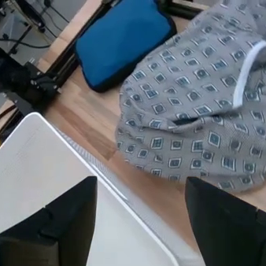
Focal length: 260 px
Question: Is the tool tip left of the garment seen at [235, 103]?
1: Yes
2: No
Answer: 1

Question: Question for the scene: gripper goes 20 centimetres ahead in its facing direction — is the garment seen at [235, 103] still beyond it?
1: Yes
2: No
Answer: 1

